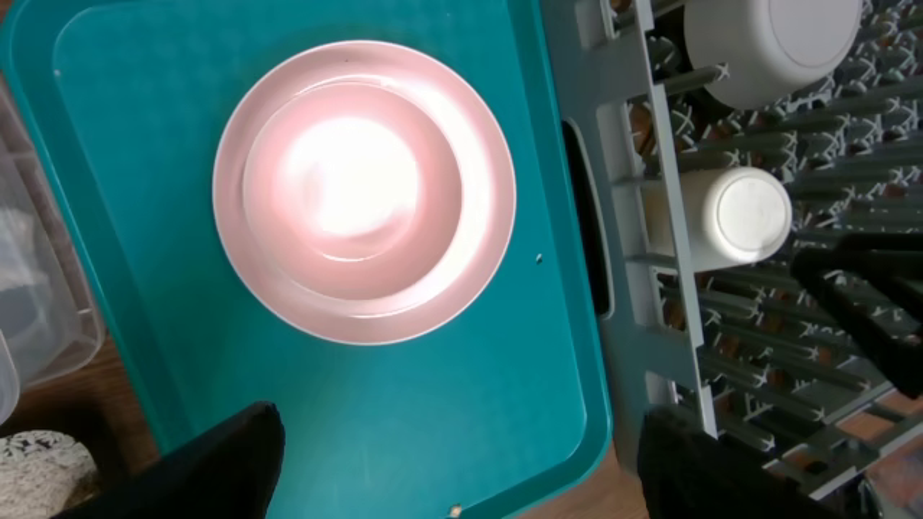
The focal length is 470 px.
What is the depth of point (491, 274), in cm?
32.2
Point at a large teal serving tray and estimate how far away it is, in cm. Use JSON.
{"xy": [450, 418], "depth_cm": 35.0}
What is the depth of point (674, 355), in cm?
30.8
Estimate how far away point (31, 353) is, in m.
0.26
